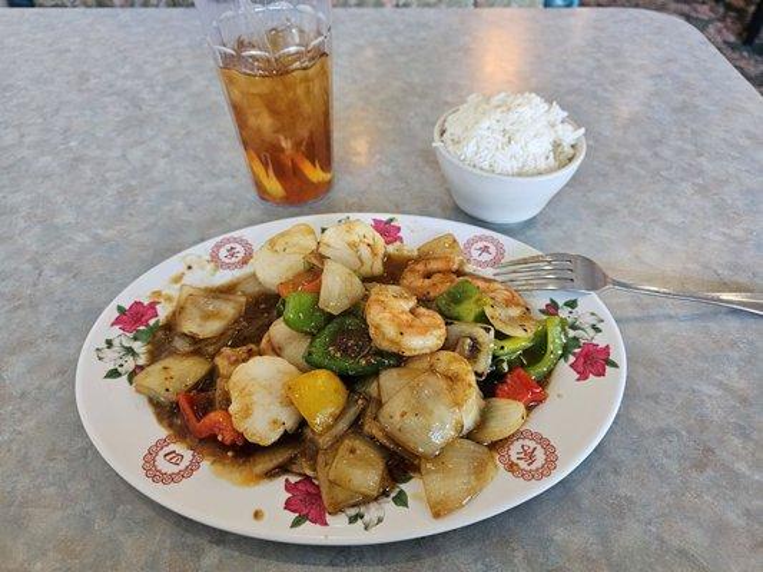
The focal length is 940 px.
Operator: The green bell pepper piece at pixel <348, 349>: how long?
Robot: 5.1 cm.
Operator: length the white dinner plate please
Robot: 29.3 cm.
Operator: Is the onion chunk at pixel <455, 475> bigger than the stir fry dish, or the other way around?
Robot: The stir fry dish.
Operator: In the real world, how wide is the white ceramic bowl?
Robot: 8.5 cm.
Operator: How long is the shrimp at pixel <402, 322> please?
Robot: 4.7 cm.
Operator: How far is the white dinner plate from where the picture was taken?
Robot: 48.5 cm.
